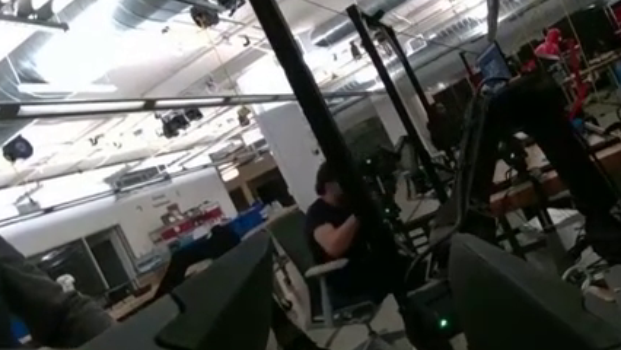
> If I'm looking through this camera, how far away is the surface at (56, 10) in m?
2.75 metres
> Depth of the surface at (346, 48) from the viewer in m?
5.30 metres
> Which sits closer to the camera, the surface at (375, 53) or the surface at (238, 145), in this frame?
the surface at (375, 53)
> Of the surface at (315, 25) and the surface at (9, 104), which has the smaller depth?
the surface at (9, 104)
